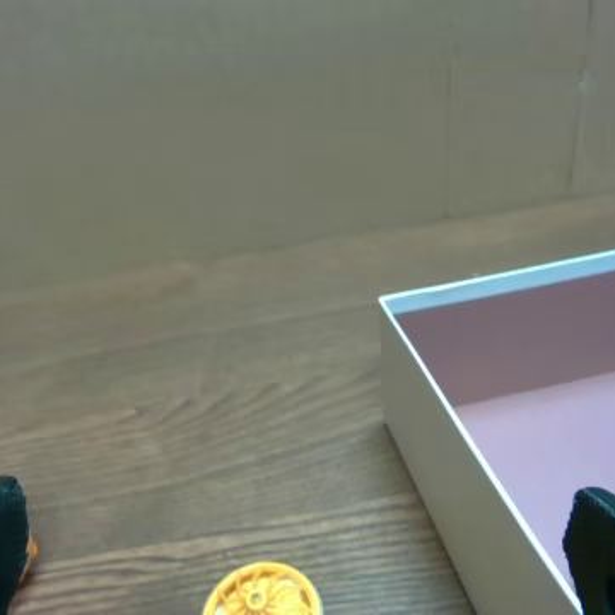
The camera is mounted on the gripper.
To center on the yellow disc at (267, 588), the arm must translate left.
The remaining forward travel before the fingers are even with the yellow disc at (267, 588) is 91 mm.
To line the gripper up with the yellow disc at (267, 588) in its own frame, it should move 14 mm left and 142 mm down.
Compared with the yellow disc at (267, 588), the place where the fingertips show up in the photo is higher.
